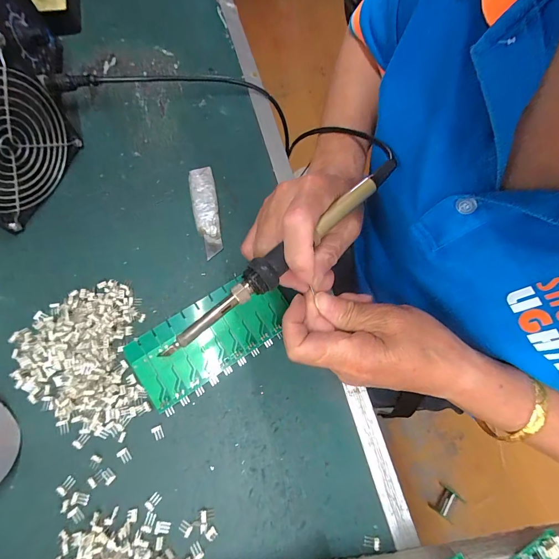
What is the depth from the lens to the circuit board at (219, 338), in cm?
27.8
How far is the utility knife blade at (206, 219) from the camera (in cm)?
31.8
